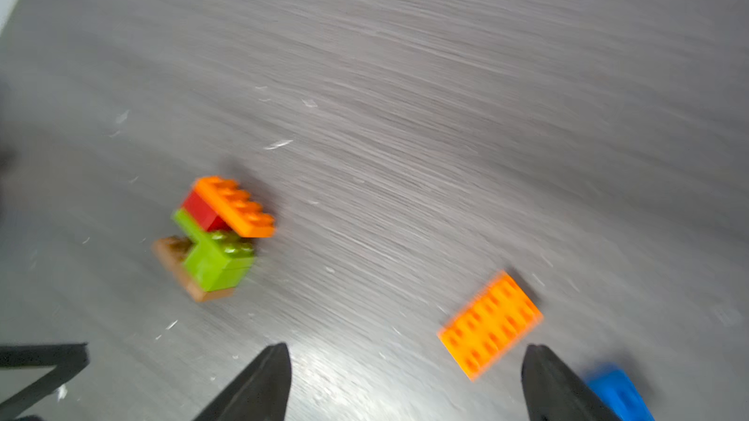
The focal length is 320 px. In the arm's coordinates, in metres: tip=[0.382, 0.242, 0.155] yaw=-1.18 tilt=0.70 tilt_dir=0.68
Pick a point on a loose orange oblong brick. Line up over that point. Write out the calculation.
Loose orange oblong brick: pixel (491, 325)
Spot straight below the gripper: (463, 296)
Error right in the picture ≈ 0.020 m
Error up in the picture ≈ -0.016 m
Picture right, in the arm's axes = (cos(yaw), sin(yaw)) = (cos(-1.18), sin(-1.18)) = (0.381, -0.925)
Picture up, in the arm's axes = (-sin(yaw), cos(yaw)) = (0.925, 0.381)
Move = error right * picture right + error up * picture up = 0.020 * (0.381, -0.925) + (-0.016) * (0.925, 0.381) = (-0.007, -0.025) m
Target = tip + move = (0.382, 0.242) + (-0.007, -0.025) = (0.375, 0.217) m
Length of the move = sqrt((-0.007)^2 + (-0.025)^2) = 0.026 m
Lined up already (within 0.02 m)? 0.026 >= 0.02, so no
